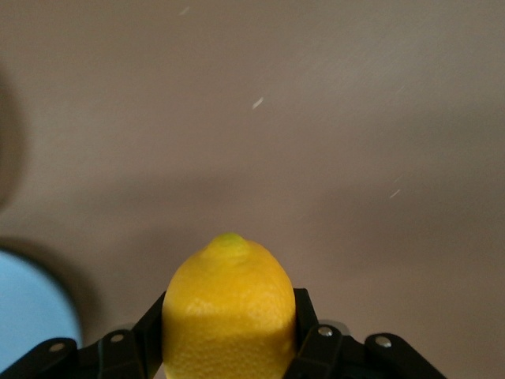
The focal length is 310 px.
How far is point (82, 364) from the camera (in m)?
0.103
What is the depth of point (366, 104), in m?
0.280
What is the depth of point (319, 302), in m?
0.316
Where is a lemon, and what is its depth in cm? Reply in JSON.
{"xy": [229, 312], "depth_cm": 11.4}
